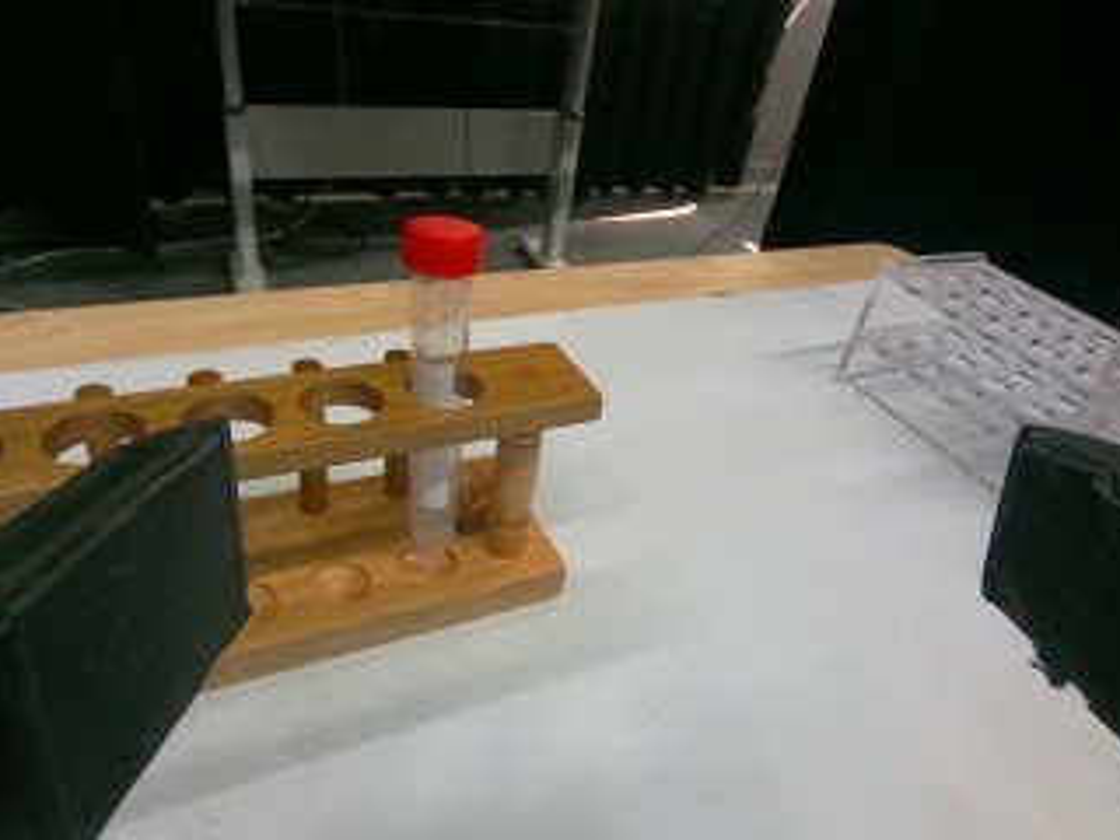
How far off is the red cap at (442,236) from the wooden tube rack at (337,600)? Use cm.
12.2 centimeters.
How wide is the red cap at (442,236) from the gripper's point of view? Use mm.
20 millimeters.
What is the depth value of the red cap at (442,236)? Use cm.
19.3 centimeters.
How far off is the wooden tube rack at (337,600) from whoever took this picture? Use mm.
243 millimeters.
